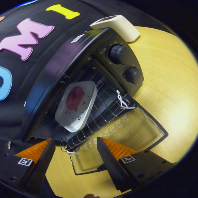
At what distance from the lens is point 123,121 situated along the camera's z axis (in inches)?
8.88

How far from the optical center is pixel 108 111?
22.1 cm

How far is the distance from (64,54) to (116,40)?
96 millimetres

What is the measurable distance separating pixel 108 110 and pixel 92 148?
141 millimetres

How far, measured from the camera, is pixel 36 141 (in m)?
0.164

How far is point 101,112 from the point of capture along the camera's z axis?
0.233 m

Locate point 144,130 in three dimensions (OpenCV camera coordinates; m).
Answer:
(0.114, 0.081, 0.185)

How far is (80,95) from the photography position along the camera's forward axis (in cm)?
25.2

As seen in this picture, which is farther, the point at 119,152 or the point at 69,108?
the point at 69,108

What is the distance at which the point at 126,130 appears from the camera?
20.9 centimetres

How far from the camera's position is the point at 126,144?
0.189 metres

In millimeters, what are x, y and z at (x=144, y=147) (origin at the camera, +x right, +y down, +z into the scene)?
(116, 122, 159)

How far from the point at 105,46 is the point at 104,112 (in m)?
0.171

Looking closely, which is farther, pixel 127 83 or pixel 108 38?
pixel 127 83

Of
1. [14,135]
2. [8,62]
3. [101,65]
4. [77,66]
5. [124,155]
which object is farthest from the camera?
[14,135]

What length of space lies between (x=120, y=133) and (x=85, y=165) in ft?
0.536

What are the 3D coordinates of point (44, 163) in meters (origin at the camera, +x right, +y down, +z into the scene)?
(-0.055, 0.086, 0.062)

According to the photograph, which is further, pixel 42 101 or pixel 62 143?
pixel 62 143

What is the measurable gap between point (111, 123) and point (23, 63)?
64.2 centimetres

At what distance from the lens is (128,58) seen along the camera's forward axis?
123mm

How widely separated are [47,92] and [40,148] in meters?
0.091

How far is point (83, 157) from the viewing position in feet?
0.742

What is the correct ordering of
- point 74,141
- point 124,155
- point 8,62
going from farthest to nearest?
point 8,62 > point 74,141 > point 124,155
